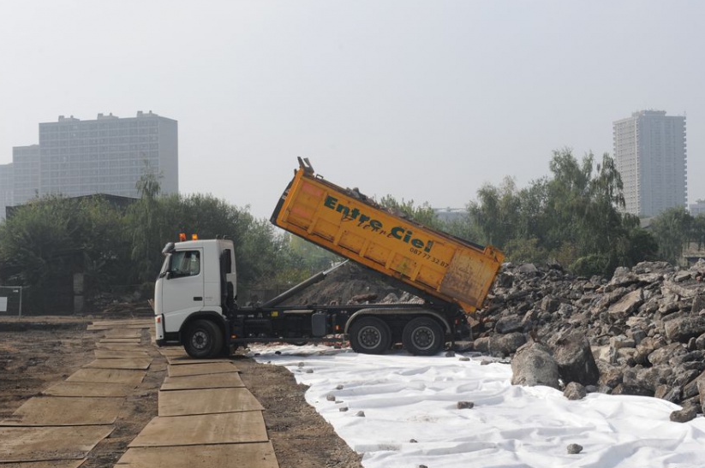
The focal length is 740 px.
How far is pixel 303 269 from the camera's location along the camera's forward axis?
53.0 m

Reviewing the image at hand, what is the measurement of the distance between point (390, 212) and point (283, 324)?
344 cm

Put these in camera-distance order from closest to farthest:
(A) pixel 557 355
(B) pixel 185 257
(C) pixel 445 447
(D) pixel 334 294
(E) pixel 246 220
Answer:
1. (C) pixel 445 447
2. (A) pixel 557 355
3. (B) pixel 185 257
4. (D) pixel 334 294
5. (E) pixel 246 220

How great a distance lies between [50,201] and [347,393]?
39133 millimetres

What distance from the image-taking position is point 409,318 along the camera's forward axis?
16226 millimetres

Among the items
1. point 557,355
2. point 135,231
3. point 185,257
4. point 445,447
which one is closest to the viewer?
point 445,447

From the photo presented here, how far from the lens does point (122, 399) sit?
36.3 ft

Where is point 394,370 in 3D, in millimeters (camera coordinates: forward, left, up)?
(12978, -739, -2413)

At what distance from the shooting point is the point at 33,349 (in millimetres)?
20329

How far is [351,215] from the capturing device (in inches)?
635

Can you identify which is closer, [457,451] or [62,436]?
[457,451]

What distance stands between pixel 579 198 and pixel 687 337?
134 feet

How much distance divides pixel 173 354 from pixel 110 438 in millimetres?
9686

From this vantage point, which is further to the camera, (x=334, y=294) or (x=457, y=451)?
(x=334, y=294)

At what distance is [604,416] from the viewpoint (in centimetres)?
860

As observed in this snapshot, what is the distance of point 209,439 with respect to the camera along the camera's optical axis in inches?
307

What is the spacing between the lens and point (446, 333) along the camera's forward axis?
52.6 ft

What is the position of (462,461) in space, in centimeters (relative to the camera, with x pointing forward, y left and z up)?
(655, -98, -203)

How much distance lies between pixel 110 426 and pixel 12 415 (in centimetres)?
170

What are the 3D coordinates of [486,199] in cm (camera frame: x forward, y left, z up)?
(6596, -1203, 306)

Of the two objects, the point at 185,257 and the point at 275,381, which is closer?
the point at 275,381

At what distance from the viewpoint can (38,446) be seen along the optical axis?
7763 mm

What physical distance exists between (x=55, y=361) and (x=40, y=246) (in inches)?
1048
